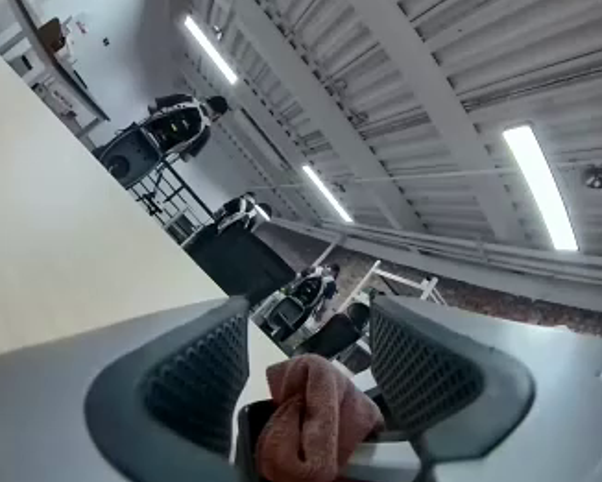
Is pixel (386,144) farther from the camera than pixel (226,192), or is it the other way around? -> pixel (226,192)
Is pixel (209,15) farther from the camera than pixel (529,233), or is it the other way around? -> pixel (209,15)
Is pixel (337,24) farther from the camera than pixel (357,139), or is it the other way around? -> pixel (357,139)
Range to pixel (431,172)? Report lengths in m. -> 3.17
Next, the distance between pixel (357,139) and pixel (226,192). Report lengths in m. -> 2.49
